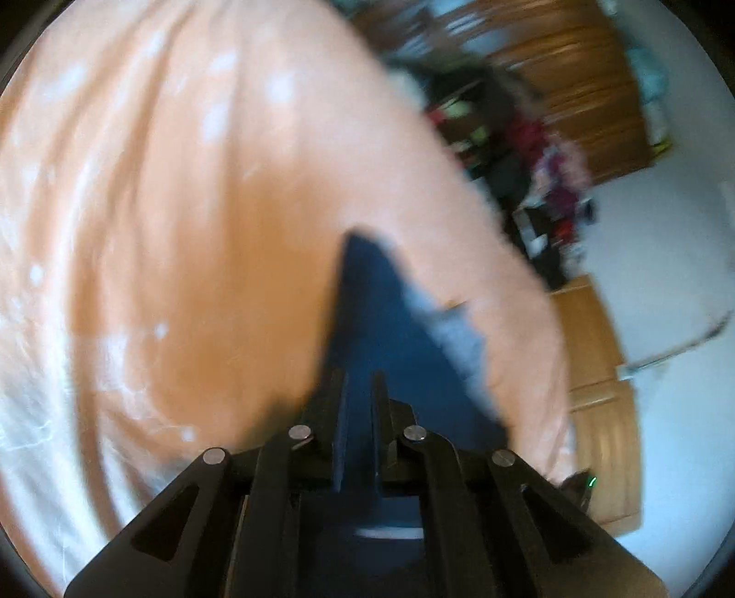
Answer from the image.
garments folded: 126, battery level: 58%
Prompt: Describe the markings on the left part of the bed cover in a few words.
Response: Pale, whitish patches and streaks

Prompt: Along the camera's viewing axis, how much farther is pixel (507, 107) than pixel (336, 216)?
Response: 826 mm

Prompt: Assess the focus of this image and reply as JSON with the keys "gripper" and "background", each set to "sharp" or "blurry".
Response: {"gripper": "sharp", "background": "blurry"}

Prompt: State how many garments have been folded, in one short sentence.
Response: 126 garments have been folded.

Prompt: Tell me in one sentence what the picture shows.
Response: A dark two-fingered gripper is held over a dark blue cloth on a peach-coloured bed cover, with a pile of mixed items and brown wooden furniture blurred in the background.

